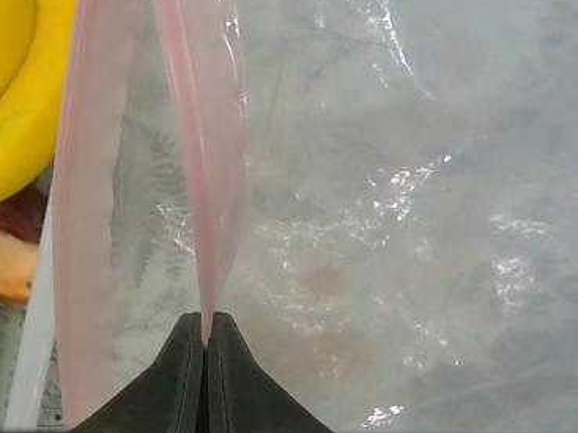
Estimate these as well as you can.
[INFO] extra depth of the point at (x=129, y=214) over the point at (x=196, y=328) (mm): 219
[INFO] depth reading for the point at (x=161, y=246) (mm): 347
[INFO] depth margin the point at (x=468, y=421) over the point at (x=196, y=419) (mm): 250
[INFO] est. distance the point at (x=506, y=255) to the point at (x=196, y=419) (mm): 284
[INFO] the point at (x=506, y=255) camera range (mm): 340
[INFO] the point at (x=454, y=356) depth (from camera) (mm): 337
